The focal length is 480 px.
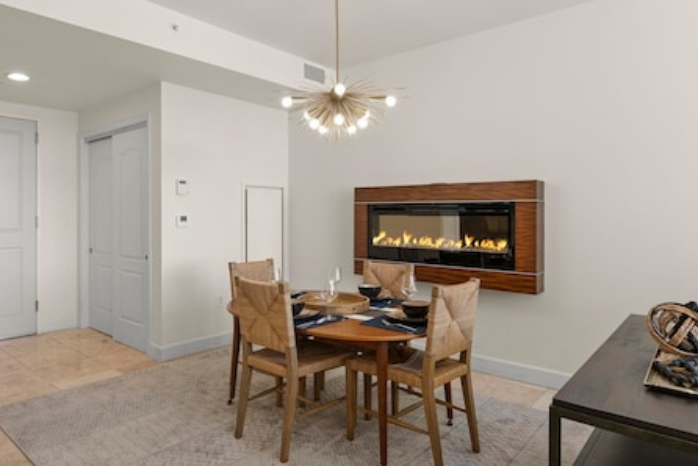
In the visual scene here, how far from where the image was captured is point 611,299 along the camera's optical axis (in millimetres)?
3437

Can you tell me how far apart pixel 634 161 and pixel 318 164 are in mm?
2773

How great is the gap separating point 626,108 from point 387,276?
76.9 inches

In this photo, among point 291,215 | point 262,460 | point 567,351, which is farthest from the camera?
point 291,215

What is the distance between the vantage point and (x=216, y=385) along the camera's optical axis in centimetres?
355

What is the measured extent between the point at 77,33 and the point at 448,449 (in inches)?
132

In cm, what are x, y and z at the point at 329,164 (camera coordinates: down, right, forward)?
(-70, -22, 491)

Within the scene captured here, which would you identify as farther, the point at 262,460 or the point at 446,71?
the point at 446,71

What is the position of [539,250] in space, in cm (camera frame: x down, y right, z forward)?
(12, 135, 359)

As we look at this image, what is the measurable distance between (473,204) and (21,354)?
422 centimetres

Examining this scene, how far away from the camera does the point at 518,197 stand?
358 cm

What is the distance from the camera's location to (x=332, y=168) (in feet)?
16.0

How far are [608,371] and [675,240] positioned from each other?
6.18 feet

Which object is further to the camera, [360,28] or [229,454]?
[360,28]

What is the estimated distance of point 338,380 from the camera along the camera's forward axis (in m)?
3.68

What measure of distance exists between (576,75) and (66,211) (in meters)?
5.09

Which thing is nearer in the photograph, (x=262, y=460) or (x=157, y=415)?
(x=262, y=460)

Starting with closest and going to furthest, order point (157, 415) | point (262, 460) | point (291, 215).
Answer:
point (262, 460) < point (157, 415) < point (291, 215)

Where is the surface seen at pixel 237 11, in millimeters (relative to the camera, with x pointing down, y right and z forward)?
(-1617, -823, 3395)

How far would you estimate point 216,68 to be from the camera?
370 cm

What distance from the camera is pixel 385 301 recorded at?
3225 millimetres

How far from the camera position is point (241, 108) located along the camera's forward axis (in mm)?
4741

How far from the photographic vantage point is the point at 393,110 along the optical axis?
438 cm
